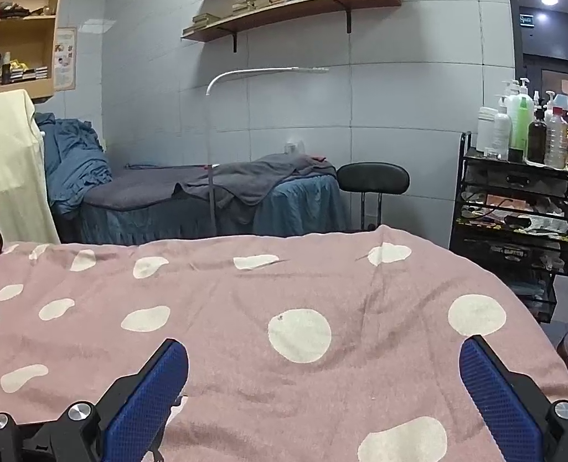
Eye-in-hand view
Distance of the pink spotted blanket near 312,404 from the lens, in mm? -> 273 mm from the camera.
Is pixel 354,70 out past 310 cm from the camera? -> no
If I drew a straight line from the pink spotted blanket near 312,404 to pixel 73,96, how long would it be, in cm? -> approx 308.6 cm
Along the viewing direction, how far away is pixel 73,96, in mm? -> 2361 mm from the camera.
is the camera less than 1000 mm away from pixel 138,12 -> no
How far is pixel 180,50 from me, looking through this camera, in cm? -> I'd estimate 192.4 cm.
